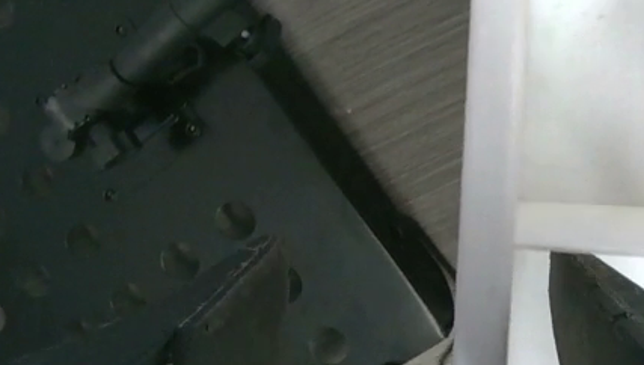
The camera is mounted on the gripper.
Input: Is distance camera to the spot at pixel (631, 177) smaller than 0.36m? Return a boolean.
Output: true
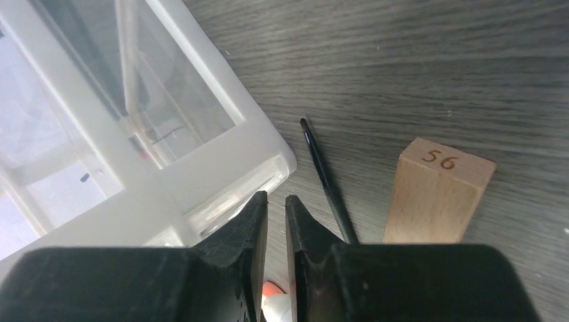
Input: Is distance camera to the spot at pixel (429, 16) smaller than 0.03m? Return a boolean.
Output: false
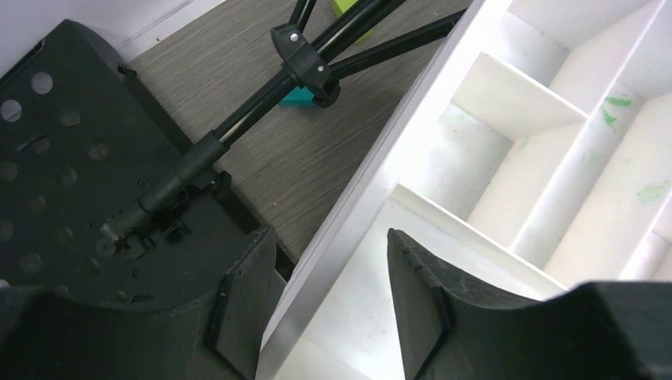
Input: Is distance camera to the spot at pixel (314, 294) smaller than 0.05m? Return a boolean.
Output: false
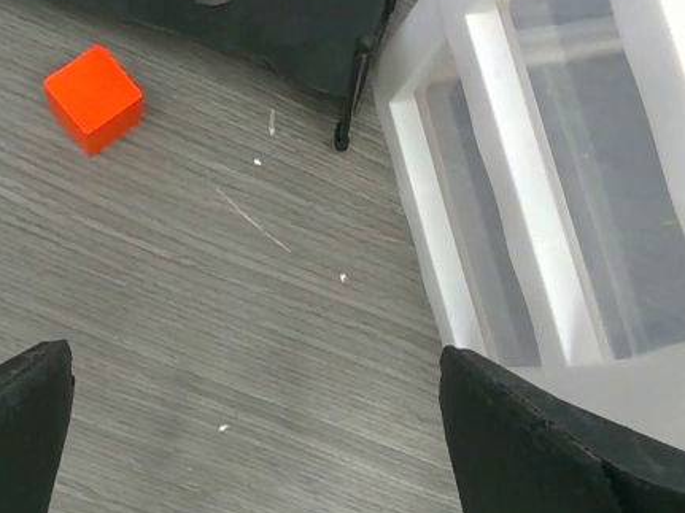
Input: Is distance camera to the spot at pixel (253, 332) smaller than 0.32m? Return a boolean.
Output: true
